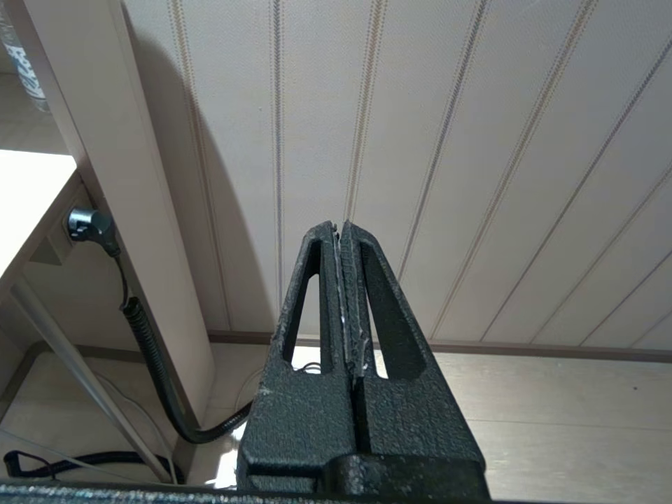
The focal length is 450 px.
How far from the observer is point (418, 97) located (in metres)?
0.615

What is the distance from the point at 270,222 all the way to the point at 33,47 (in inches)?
20.55

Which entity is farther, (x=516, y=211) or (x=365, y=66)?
(x=516, y=211)

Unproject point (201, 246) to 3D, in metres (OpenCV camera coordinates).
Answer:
(-0.277, -0.010, 0.888)

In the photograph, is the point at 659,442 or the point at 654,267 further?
the point at 659,442

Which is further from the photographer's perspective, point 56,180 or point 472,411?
point 472,411

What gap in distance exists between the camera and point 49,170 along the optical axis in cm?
42.2

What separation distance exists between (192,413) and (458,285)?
0.614 meters

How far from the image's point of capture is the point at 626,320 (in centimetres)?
96.7

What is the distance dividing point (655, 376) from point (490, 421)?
1.448ft

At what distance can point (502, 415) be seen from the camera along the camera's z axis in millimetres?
1065

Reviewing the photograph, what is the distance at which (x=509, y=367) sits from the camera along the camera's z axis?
113.9 cm

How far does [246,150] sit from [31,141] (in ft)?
1.040

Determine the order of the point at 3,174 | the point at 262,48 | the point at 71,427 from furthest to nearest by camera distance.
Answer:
the point at 71,427
the point at 262,48
the point at 3,174

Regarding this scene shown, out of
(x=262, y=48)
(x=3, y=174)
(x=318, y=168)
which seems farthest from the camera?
(x=318, y=168)

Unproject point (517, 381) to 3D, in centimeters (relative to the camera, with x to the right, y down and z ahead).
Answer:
(43.5, 31.4, 111.9)

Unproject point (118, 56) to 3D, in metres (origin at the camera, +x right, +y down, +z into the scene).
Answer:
(-0.241, -0.217, 0.472)

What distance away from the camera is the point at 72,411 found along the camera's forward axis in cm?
101.0

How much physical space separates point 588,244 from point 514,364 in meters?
0.451

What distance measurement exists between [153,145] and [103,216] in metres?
0.183

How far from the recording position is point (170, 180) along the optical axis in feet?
2.465

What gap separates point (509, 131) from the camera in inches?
25.35

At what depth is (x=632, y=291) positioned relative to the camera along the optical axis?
888mm
